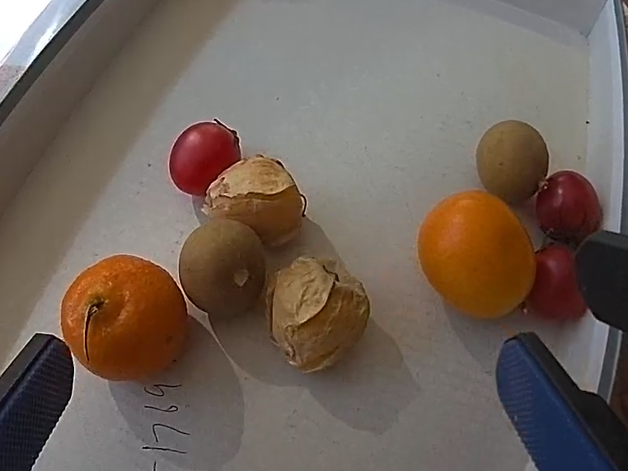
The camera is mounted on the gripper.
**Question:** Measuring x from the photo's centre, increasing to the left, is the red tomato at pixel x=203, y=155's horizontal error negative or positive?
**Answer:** Positive.

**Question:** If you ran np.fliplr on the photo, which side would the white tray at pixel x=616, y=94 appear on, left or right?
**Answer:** Left.

